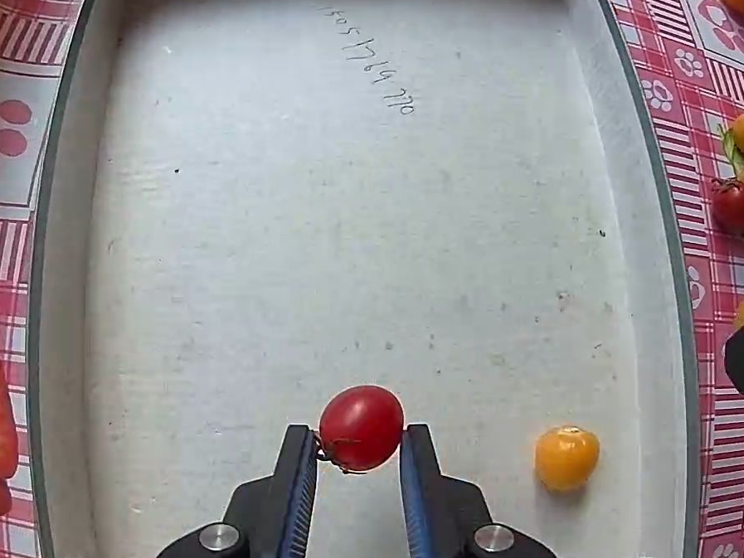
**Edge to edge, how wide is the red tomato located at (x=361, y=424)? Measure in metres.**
My estimate is 0.019 m.

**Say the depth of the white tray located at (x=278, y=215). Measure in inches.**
Around 6.7 in.

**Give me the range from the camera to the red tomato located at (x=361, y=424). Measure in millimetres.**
Close to 114 mm.

